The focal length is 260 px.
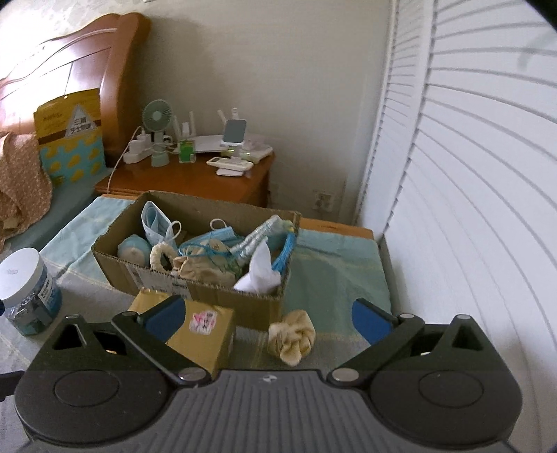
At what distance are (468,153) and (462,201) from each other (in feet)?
0.155

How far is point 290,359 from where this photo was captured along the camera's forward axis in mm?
209

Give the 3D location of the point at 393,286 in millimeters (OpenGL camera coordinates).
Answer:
(180, -68, -347)

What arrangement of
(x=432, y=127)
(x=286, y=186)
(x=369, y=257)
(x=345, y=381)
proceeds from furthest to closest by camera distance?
(x=286, y=186), (x=369, y=257), (x=432, y=127), (x=345, y=381)

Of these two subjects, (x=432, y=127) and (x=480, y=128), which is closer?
(x=480, y=128)

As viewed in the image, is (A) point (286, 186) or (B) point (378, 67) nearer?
(B) point (378, 67)

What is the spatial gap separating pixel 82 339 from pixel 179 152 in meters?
0.872

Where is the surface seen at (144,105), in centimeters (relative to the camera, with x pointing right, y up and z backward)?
(-50.6, 54.0, -86.2)

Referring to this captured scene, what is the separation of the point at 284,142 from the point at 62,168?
0.789 metres

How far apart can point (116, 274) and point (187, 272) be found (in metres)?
0.092

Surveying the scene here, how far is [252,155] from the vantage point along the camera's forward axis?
2.490ft

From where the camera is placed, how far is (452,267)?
20.1 centimetres

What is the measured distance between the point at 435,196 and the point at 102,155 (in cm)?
96.5

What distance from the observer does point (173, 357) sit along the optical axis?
0.063 meters

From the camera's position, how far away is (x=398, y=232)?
0.370 meters

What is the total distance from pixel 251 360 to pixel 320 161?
2.608 feet

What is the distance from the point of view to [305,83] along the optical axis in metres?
0.743

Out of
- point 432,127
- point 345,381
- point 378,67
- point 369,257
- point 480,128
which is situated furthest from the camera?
point 378,67

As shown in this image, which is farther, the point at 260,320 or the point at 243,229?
the point at 243,229

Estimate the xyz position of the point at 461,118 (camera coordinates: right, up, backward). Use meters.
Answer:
(0.199, 0.125, -0.194)

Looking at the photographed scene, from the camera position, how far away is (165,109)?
0.668 m

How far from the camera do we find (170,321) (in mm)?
109

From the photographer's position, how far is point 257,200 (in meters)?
0.799
